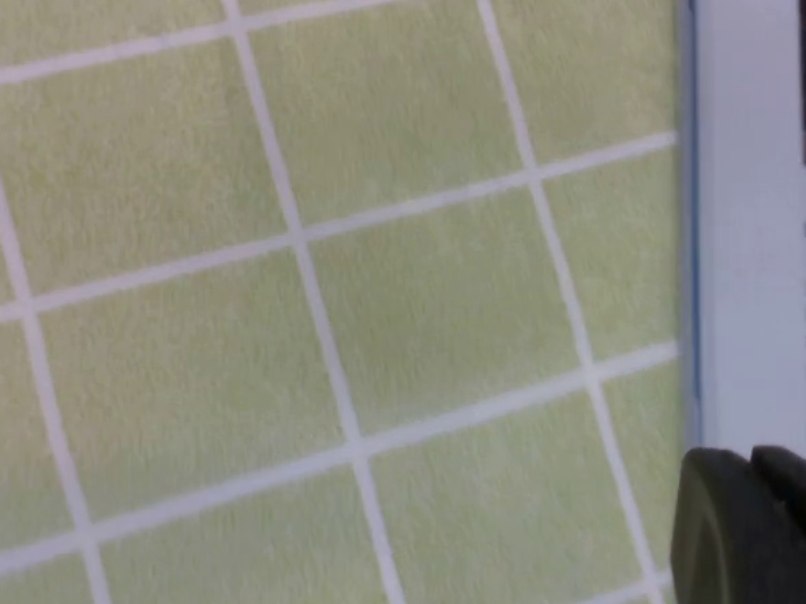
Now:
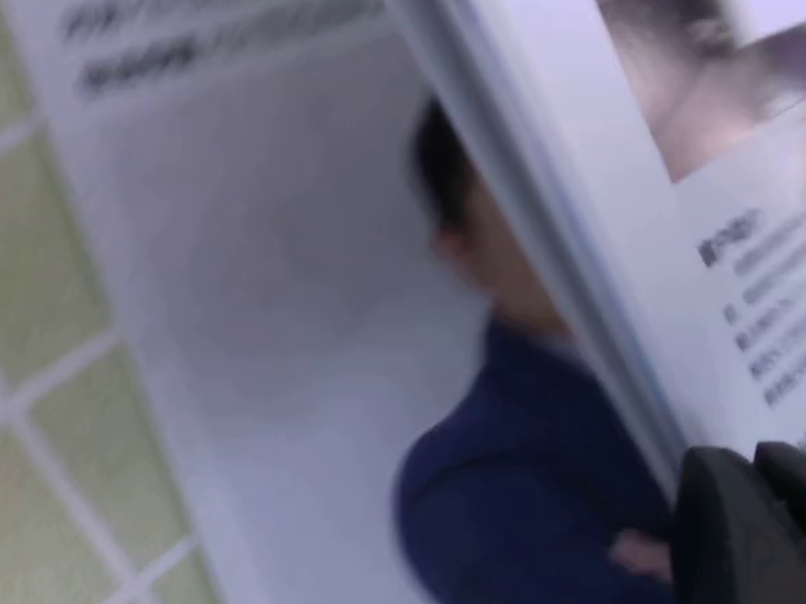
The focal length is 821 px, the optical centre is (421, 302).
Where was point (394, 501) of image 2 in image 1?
out of view
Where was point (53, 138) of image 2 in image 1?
out of view
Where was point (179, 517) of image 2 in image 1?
out of view
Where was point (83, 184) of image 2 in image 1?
out of view
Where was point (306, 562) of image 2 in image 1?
out of view
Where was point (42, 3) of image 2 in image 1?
out of view
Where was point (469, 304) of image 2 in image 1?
out of view
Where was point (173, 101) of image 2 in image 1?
out of view
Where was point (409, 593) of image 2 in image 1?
out of view
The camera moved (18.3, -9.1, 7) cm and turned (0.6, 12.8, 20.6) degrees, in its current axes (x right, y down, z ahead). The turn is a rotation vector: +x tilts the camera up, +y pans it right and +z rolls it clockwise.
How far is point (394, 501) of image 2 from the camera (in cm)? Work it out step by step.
In image 1: out of view, so can't triangulate
Estimated depth: about 19.6 cm
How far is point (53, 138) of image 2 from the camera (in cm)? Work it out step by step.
In image 1: out of view, so can't triangulate
Estimated depth: about 18.3 cm
